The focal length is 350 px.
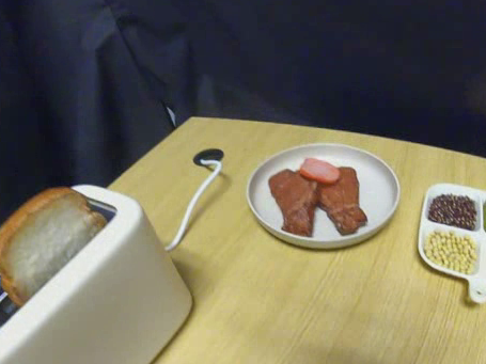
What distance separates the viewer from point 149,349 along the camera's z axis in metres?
0.279

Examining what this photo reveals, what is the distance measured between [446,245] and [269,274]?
209 mm

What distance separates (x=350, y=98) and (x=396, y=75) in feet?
0.429

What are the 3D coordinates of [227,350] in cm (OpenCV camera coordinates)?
(-1.0, 18.4, 29.9)

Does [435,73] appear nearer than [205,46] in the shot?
Yes

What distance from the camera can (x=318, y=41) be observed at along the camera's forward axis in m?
0.660

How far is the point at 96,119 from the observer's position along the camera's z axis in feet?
2.987

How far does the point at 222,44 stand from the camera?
847mm

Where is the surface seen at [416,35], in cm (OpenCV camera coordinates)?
(31.6, -30.7, 51.8)

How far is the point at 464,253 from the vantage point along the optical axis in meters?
0.329

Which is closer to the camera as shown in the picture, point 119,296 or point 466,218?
point 119,296

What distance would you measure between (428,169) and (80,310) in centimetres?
49.9

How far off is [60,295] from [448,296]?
0.356 meters

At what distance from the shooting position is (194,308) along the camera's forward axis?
1.151 ft

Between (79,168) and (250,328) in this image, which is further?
(79,168)

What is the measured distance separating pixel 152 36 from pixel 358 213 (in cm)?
82.1

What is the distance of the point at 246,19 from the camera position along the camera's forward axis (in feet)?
2.407

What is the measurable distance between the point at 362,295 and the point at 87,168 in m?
0.857

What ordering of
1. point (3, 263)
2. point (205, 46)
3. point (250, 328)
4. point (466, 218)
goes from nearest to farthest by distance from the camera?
point (3, 263) < point (250, 328) < point (466, 218) < point (205, 46)

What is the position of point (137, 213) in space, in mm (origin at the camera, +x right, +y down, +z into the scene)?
(-78, 27, 253)

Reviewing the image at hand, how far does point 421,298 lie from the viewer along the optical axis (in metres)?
0.309

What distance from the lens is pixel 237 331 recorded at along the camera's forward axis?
1.039 feet

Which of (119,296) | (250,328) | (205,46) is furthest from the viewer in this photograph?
(205,46)
